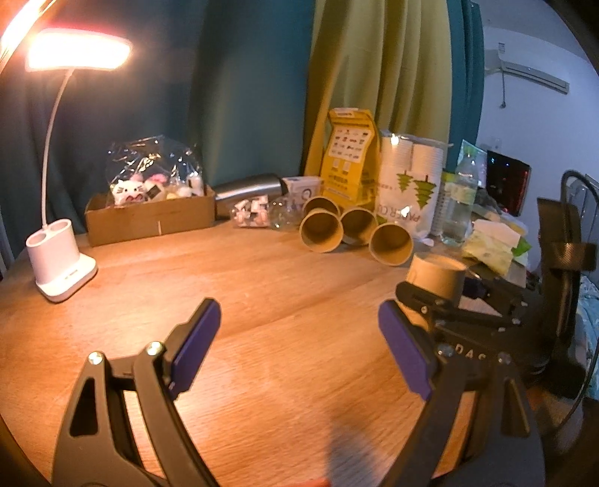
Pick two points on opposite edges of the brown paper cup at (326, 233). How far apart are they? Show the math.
Physical span ≈ 7.2 cm
Opposite edges: (301, 223), (341, 239)
Span in the image = √((341 − 301)² + (239 − 223)²) = 43 px
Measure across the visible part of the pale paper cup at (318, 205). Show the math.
Physical span ≈ 6.7 cm
Opposite edges: (303, 206), (337, 205)
Span in the image = √((337 − 303)² + (206 − 205)²) = 34 px
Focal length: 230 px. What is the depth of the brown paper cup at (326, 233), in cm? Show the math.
Distance from the camera = focal length × physical span ÷ span in the image = 230 × 7.2 ÷ 43 = 38.5 cm
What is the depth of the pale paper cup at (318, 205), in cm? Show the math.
Distance from the camera = focal length × physical span ÷ span in the image = 230 × 6.7 ÷ 34 = 45.3 cm
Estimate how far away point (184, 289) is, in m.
0.253
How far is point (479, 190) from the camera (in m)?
0.453
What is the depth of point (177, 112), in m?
0.381
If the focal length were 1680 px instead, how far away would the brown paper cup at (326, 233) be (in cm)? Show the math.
Distance from the camera = focal length × physical span ÷ span in the image = 1680 × 7.2 ÷ 43 = 281.3 cm
